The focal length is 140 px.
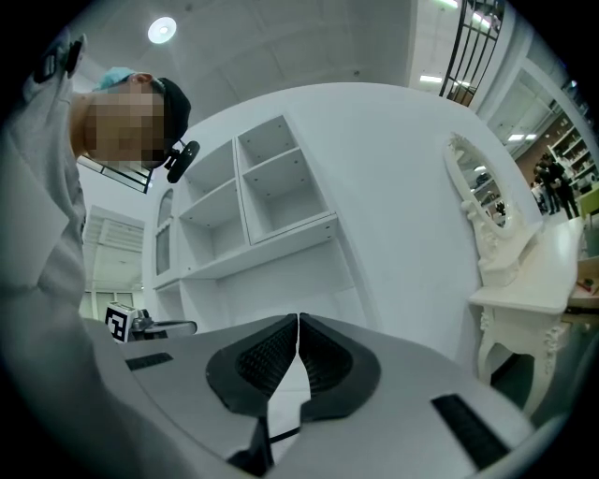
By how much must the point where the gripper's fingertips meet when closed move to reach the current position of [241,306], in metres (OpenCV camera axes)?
(-0.301, 0.288, 0.591)

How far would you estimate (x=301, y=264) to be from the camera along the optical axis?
2.165ft

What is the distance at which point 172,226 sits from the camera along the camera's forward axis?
57.5 centimetres

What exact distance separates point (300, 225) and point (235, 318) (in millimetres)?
653

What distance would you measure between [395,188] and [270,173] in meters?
0.600

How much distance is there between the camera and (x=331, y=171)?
27.53 inches

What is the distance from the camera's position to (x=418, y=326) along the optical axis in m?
0.456

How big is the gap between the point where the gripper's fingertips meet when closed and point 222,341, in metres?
0.057

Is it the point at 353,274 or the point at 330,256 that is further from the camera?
the point at 330,256

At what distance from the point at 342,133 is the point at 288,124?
406 mm

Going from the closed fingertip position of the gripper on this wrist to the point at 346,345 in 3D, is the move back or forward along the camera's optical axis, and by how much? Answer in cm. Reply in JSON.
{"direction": "back", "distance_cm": 4.4}

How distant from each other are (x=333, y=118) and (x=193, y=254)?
1.220 metres

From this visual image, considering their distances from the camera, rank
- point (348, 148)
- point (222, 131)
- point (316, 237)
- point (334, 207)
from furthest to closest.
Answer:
point (222, 131)
point (348, 148)
point (316, 237)
point (334, 207)

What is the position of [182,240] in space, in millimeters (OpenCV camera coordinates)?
(-574, -12, 579)

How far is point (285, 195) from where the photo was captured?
0.725 m

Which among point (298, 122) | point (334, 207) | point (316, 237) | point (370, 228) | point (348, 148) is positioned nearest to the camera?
point (334, 207)

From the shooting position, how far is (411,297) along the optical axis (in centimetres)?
49.6

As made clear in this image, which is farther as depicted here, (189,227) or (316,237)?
(189,227)

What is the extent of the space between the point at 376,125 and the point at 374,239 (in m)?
0.766

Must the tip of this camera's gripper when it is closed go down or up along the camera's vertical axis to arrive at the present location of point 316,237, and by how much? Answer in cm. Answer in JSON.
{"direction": "up", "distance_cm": 7.6}

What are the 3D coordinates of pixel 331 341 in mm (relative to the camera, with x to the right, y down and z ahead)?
(19, 56, 70)

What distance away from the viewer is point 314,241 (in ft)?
1.938

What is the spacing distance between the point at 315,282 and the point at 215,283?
55.4cm

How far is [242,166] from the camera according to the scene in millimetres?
558

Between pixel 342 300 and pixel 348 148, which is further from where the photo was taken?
pixel 348 148

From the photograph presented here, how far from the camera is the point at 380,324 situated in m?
0.315

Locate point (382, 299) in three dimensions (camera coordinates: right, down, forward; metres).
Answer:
(0.356, 0.242, 0.530)
